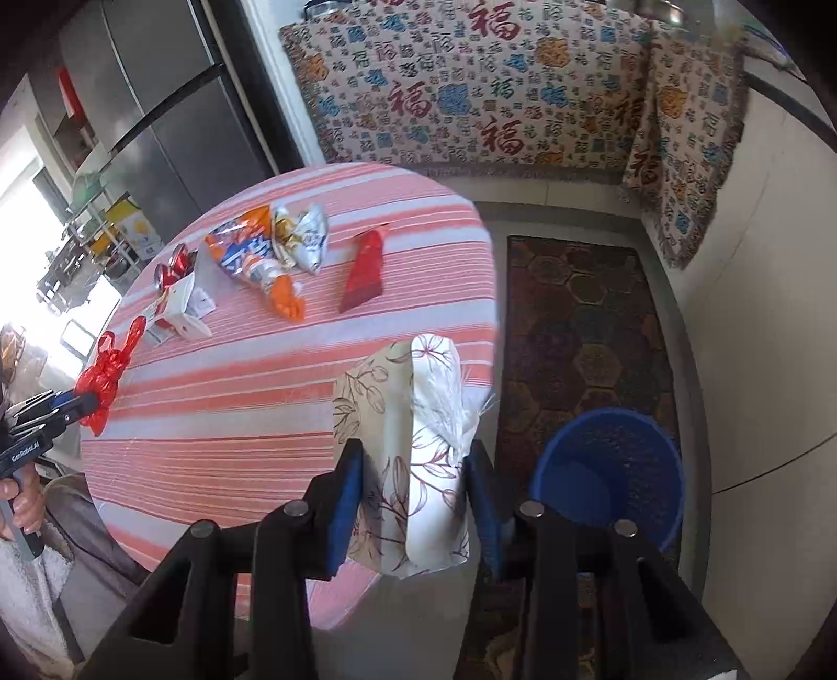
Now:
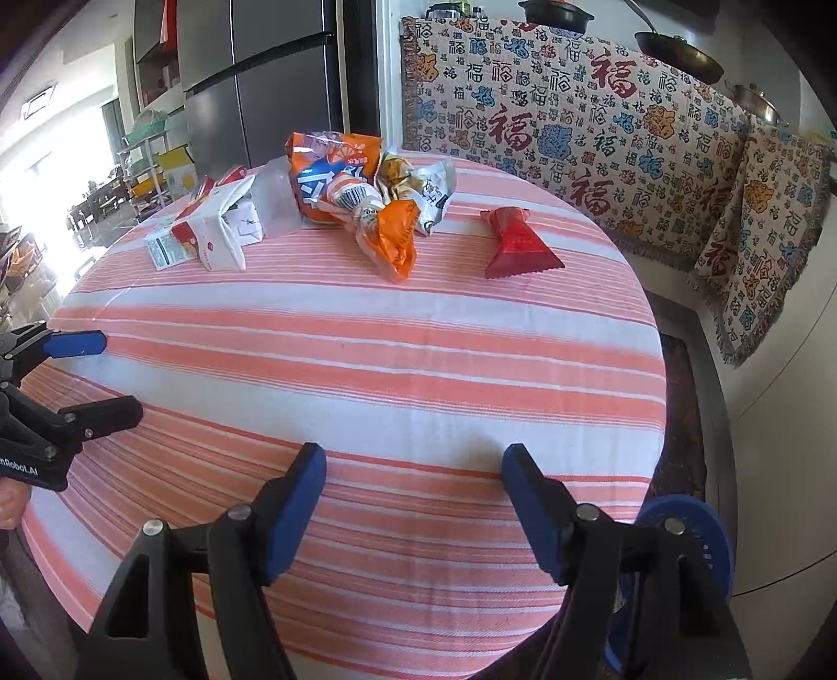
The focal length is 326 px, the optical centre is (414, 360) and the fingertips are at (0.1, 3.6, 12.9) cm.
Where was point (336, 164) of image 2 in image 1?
[243, 242]
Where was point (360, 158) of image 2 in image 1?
[258, 229]
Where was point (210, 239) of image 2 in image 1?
[182, 325]
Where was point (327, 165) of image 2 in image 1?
[237, 245]
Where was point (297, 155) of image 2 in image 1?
[215, 249]
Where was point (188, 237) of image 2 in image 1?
[167, 326]
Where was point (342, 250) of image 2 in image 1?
[265, 304]
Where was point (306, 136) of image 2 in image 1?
[215, 234]
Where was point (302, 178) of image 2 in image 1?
[224, 261]
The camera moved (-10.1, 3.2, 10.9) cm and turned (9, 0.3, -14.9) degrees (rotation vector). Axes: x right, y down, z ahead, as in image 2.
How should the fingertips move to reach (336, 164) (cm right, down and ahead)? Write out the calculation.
In image 1: (243, 242)
Lens distortion: noticeable, but triangulation still works here
With the camera's turn undone = (243, 242) rotated by (-9, -0.3, 14.9) degrees = (278, 259)
Disparity in y = 259 - 164 = 95 px
Pixels from centre = 259 - 360 = -101 px
Depth = (focal length * move down - pixels from centre * move ahead) / disparity = (326 * 3.2 - (-101) * 10.9) / 95 = (1043.2 - (-1100.9)) / 95 = 2144.1 / 95 = 22.6 cm
Right of the camera ≈ -6.4 cm
Down from the camera ≈ -16.1 cm
From the fingertips = (right, down, depth) - fingertips = (-6.4, -16.1, 22.6) - (0.1, 3.6, 12.9) = (-6.5, -19.7, 9.7) cm
Would closing now pinch that exact spot? no
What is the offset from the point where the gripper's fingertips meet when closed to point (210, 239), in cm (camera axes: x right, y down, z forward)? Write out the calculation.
In image 1: (182, 325)
Lens distortion: noticeable, but triangulation still works here
With the camera's turn undone = (182, 325) rotated by (-9, -0.3, 14.9) degrees = (194, 318)
Disparity in y = 318 - 239 = 79 px
Pixels from centre = 318 - 360 = -42 px
Depth = (focal length * move down - pixels from centre * move ahead) / disparity = (326 * 3.2 - (-42) * 10.9) / 79 = (1043.2 - (-457.8)) / 79 = 1501 / 79 = 19.0 cm
Right of the camera ≈ -14.9 cm
Down from the camera ≈ -8.8 cm
From the fingertips = (right, down, depth) - fingertips = (-14.9, -8.8, 19.0) - (0.1, 3.6, 12.9) = (-15.0, -12.4, 6.1) cm
Would closing now pinch that exact spot? no
